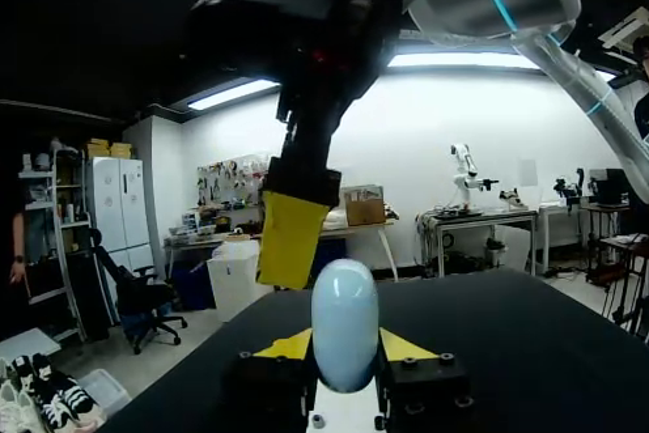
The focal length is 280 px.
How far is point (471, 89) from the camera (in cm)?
288.7
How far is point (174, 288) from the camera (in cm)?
264.2
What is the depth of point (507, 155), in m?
2.864
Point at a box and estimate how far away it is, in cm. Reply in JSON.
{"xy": [364, 199], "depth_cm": 247.9}
